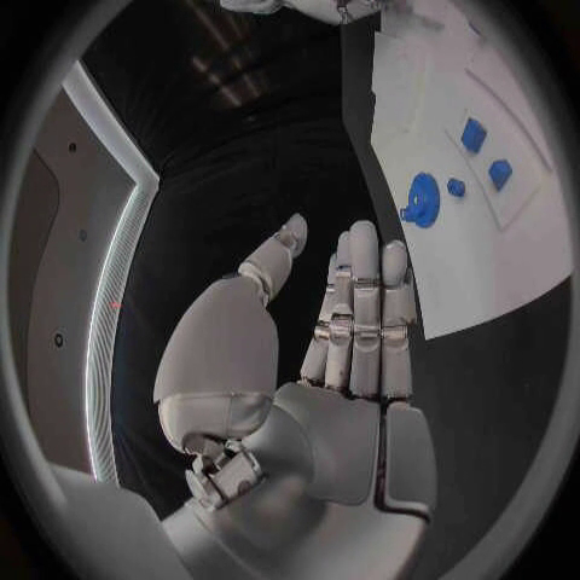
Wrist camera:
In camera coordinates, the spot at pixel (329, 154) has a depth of 852mm.
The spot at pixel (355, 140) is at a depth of 477mm.
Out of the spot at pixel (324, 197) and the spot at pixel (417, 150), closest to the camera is the spot at pixel (417, 150).
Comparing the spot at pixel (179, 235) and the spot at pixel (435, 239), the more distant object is the spot at pixel (179, 235).
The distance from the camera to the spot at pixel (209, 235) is 957mm.
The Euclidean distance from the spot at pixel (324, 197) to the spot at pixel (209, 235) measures 735mm.
